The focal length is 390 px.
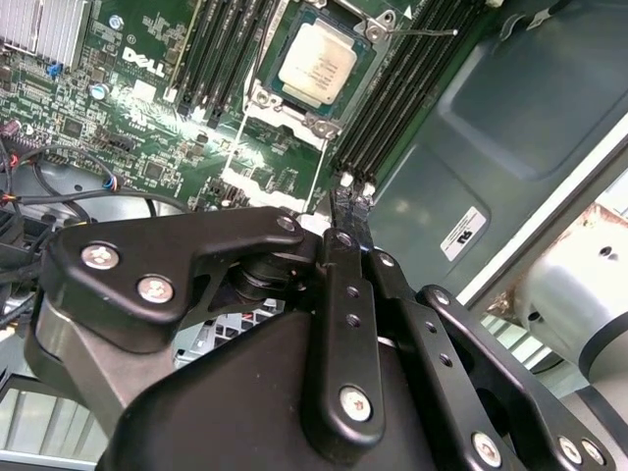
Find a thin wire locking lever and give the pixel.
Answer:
(423, 32)

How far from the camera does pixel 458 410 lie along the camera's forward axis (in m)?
0.073

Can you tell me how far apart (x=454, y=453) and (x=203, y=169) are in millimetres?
265

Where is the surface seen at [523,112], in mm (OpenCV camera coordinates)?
(113, -65, 207)

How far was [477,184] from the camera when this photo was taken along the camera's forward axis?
0.217 metres

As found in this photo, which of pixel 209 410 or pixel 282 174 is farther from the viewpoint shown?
pixel 282 174

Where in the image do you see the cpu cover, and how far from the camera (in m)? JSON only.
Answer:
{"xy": [318, 65], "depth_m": 0.253}

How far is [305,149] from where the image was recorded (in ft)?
0.962

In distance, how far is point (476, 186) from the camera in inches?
8.58

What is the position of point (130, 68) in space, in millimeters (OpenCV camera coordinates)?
(-117, -106, 249)

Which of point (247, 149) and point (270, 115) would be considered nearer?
point (270, 115)

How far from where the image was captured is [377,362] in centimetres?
7.7

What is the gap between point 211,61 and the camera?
249 millimetres

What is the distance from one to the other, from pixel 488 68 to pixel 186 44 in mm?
194

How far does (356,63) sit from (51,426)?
525 mm

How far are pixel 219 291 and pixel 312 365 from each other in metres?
0.046

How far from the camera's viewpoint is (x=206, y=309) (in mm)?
103

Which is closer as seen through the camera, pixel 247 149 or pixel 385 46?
pixel 385 46

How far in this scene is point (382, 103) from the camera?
27.7 centimetres
